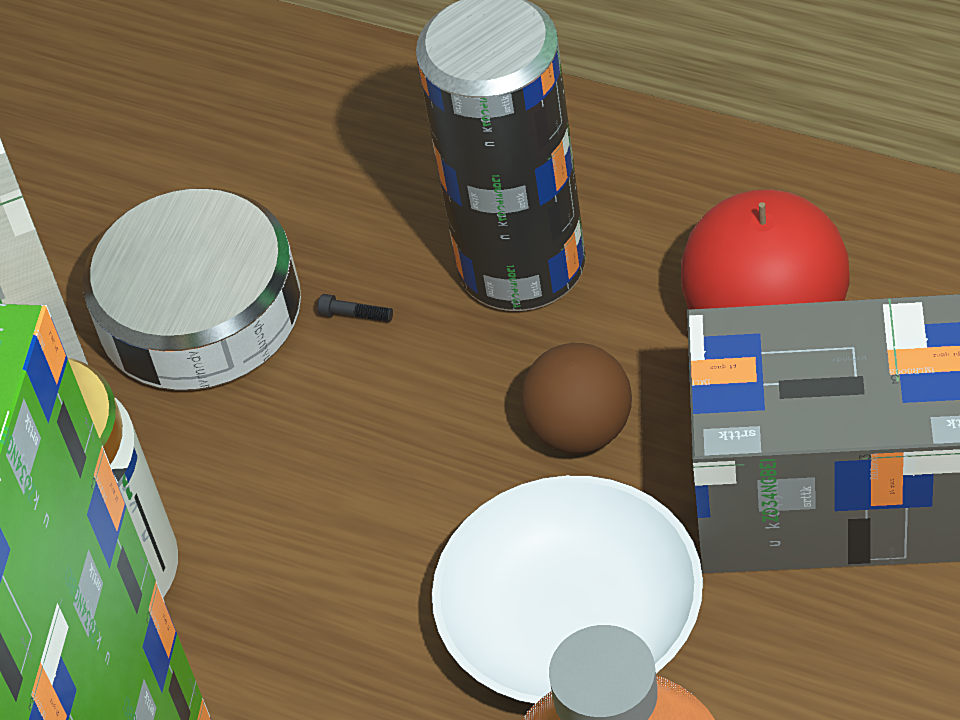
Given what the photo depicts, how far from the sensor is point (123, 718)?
750 mm

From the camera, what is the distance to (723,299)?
0.969 meters

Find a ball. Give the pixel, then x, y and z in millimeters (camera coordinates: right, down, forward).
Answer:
(576, 398), at (36, 14, 957)

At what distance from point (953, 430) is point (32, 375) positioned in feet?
1.175

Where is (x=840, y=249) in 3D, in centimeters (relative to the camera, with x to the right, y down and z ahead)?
(13.9, -4.2, 97.8)

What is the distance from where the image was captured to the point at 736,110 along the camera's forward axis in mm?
2156

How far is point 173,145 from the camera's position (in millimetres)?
1115

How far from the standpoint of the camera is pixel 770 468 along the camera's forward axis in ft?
2.931

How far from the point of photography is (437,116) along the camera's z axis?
95.4 centimetres

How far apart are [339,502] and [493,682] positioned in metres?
0.118

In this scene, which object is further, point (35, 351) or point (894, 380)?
point (894, 380)

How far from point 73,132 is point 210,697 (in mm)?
304

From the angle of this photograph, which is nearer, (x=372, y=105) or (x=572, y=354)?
(x=572, y=354)

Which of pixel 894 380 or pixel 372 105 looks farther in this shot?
pixel 372 105

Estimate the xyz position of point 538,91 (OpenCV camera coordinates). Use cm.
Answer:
(2.2, -9.9, 94.0)

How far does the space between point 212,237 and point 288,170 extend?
0.255ft

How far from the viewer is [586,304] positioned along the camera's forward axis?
40.69 inches

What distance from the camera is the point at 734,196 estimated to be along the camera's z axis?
990 millimetres

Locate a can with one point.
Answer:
(192, 289)
